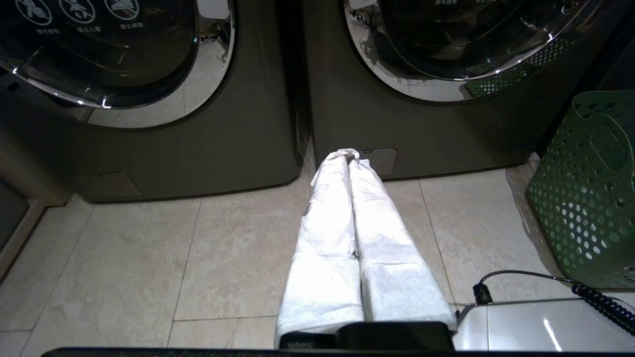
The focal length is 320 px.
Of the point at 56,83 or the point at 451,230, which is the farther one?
the point at 451,230

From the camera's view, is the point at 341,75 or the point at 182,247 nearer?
the point at 341,75

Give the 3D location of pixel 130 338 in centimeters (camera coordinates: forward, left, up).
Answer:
(75.7, 44.2, -37.3)

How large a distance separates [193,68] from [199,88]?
0.149 ft

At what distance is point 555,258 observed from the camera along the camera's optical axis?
0.797 metres

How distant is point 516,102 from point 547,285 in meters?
0.454

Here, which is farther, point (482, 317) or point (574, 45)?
point (574, 45)

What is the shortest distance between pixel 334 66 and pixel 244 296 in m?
0.585

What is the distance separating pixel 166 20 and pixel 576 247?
97.8 cm

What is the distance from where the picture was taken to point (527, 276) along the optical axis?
30.99 inches

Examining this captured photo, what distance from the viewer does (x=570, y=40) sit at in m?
0.678

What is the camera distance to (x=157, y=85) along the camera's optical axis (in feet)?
2.276

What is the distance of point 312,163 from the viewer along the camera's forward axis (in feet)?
3.477

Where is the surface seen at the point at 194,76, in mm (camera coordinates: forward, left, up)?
(671, 255, 218)

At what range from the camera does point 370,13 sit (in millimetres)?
591

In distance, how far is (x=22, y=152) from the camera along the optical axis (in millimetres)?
842

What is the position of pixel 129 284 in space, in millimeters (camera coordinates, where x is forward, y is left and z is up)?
(845, 496, -272)

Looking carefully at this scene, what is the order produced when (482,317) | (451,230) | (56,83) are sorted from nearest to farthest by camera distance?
(482,317) → (56,83) → (451,230)

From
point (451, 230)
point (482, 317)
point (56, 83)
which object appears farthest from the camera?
point (451, 230)

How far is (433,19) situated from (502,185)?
58.0 cm

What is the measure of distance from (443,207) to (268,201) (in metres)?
0.514

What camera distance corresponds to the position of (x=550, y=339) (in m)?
0.477

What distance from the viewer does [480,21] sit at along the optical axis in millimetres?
634
